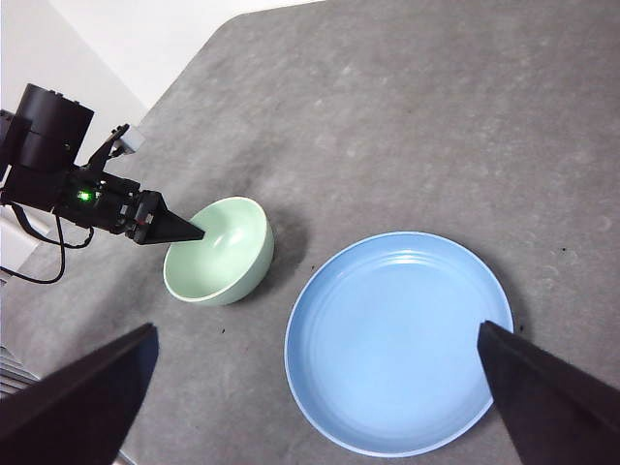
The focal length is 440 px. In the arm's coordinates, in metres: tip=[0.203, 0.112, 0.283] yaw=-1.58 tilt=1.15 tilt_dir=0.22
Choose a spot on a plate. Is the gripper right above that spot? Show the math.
Plate: pixel (394, 339)
Where the gripper would land: below the image
Gap right in the image ~ -0.048 m
Gap up in the image ~ 0.129 m
Image right, in the arm's axes = (cos(yaw), sin(yaw)) = (cos(-1.58), sin(-1.58)) = (-0.009, -1.000)
Image up, in the arm's axes = (-sin(yaw), cos(yaw)) = (1.000, -0.009)
Move = gap right * image right + gap up * image up = -0.048 * (-0.009, -1.000) + 0.129 * (1.000, -0.009) = (0.129, 0.047) m
New position = tip + move = (0.203, 0.112) + (0.129, 0.047) = (0.332, 0.159) m
Length of the move = sqrt(0.129**2 + 0.047**2) = 0.137 m
Lined up (within 0.02 m)? 0.137 >= 0.02, so no
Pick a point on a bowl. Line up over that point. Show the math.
Bowl: pixel (218, 250)
Where the gripper would land: below the image
Gap right in the image ~ -0.252 m
Gap up in the image ~ 0.284 m
Image right, in the arm's axes = (cos(yaw), sin(yaw)) = (cos(-1.58), sin(-1.58)) = (-0.009, -1.000)
Image up, in the arm's axes = (-sin(yaw), cos(yaw)) = (1.000, -0.009)
Move = gap right * image right + gap up * image up = -0.252 * (-0.009, -1.000) + 0.284 * (1.000, -0.009) = (0.286, 0.249) m
New position = tip + move = (0.203, 0.112) + (0.286, 0.249) = (0.489, 0.361) m
Length of the move = sqrt(0.286**2 + 0.249**2) = 0.379 m
Lined up before the move (within 0.02 m)? 0.379 >= 0.02, so no
